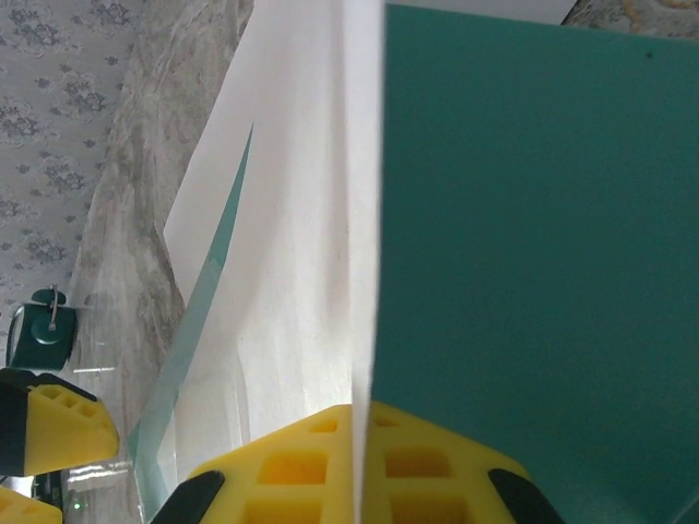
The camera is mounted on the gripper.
- I need to know: is pixel 535,175 over 2 inches from the camera?
- Yes.
- Guess how far pixel 501,319 is from the lens. Use inches.
- I'd estimate 4.3 inches.
- What's the depth to pixel 583,216? Use inches.
- Pixel 583,216 sits about 3.9 inches away.
- Farther one, pixel 449,132 or pixel 592,135?
- My answer is pixel 449,132.
- How far away does pixel 297,310 sit from the point where this was shot? Use inches.
- That's 7.2 inches.
- Depth to pixel 673,122, please. Use inches.
- 3.5 inches, roughly.
